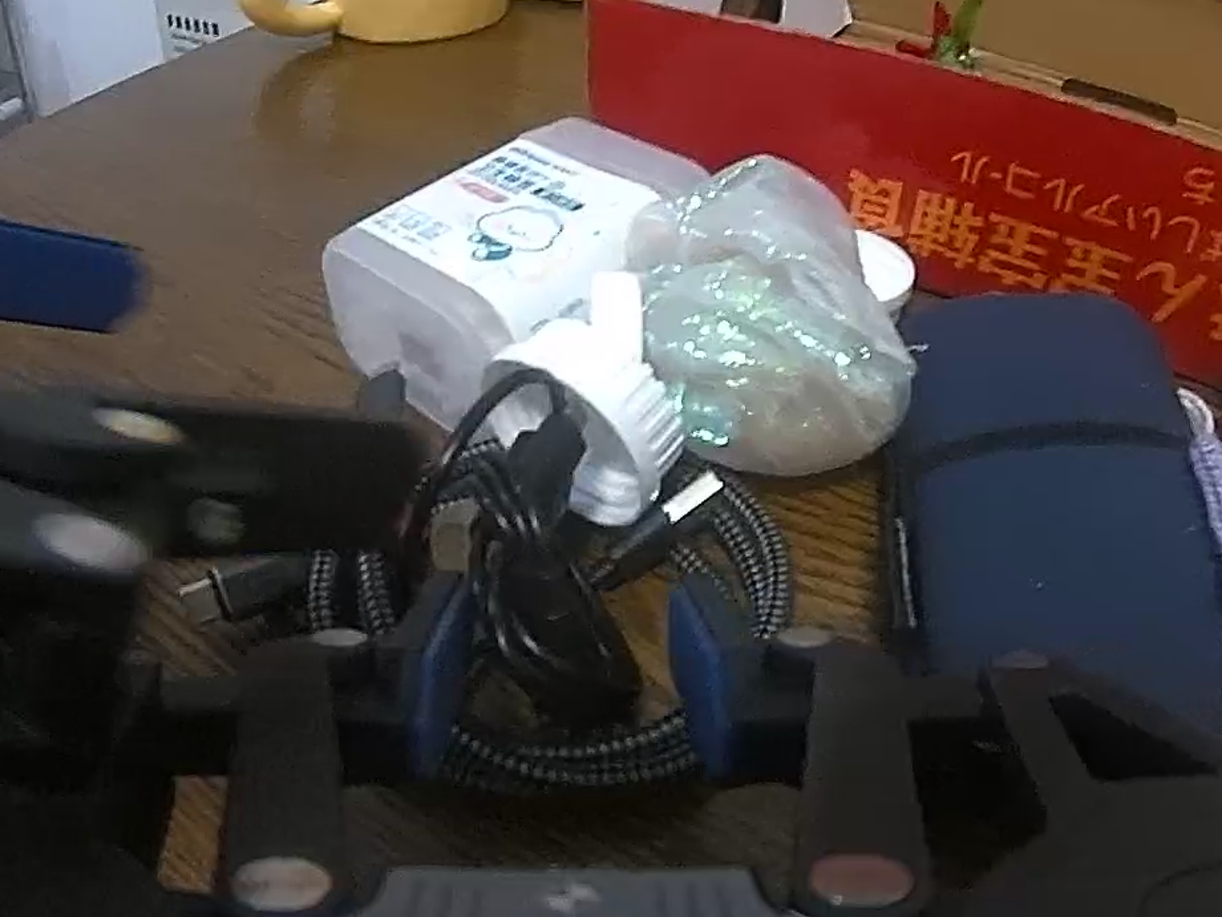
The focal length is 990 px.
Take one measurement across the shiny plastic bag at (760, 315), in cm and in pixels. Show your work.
Physical size ≈ 6.5 cm
Edges: (703, 187), (829, 468)
Size in pixels = sqrt((829 - 703)^2 + (468 - 187)^2) = 308 px
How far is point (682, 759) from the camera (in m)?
0.151
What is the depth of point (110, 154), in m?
0.376
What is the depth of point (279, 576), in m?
0.182
